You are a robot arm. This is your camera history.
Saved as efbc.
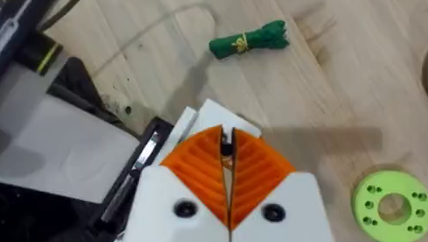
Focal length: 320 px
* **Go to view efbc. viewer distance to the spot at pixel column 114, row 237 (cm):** 26.1
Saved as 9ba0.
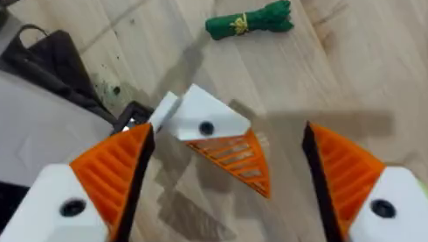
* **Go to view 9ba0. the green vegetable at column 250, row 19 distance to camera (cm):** 37.3
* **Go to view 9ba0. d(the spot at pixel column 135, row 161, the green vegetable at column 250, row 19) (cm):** 27.4
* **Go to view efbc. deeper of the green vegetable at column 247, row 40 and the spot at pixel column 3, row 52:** green vegetable at column 247, row 40
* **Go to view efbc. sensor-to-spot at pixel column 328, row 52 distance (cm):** 41.3
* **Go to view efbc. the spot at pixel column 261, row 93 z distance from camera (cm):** 42.8
